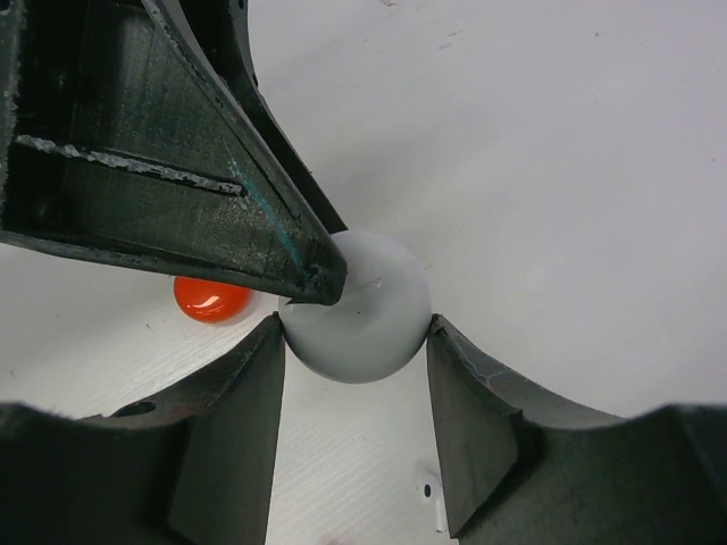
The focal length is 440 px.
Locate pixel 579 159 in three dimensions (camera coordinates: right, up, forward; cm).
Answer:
(15.5, 8.2, 31.6)

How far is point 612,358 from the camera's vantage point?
0.903ft

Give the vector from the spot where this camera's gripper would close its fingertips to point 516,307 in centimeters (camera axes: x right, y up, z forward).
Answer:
(10.1, -0.5, 13.7)

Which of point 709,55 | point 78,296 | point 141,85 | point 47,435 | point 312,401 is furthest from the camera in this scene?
point 709,55

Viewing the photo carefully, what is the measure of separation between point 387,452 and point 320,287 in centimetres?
18.2

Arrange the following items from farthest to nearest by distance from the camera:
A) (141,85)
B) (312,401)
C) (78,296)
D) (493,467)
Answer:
(78,296), (312,401), (141,85), (493,467)

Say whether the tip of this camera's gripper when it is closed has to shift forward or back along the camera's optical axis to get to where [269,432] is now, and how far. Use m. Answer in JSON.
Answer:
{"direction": "back", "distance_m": 0.038}

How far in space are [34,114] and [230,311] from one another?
0.633ft

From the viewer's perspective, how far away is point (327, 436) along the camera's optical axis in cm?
26.7

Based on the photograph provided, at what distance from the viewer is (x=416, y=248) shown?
0.300 meters

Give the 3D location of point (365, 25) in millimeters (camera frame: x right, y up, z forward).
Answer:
(1, 201, 356)

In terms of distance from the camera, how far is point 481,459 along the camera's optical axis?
79mm

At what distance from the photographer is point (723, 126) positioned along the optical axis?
319 millimetres

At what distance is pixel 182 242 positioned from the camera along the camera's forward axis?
0.111 meters

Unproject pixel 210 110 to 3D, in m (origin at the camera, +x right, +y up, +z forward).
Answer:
(-0.036, 0.039, 0.105)

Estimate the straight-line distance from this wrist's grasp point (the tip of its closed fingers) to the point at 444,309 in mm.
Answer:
148

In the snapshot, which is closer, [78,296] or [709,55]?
[78,296]

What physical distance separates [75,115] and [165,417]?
0.080m

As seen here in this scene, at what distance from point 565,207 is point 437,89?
13.0 cm

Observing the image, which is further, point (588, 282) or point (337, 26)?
point (337, 26)

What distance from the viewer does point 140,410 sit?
0.072 metres

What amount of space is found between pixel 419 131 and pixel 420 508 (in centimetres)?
25.1

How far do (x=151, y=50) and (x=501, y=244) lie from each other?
0.245 metres

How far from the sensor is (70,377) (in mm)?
282

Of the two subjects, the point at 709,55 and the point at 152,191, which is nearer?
the point at 152,191

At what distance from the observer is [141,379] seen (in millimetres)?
280

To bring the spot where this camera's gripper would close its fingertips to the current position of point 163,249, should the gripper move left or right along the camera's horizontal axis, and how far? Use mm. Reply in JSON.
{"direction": "left", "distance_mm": 49}
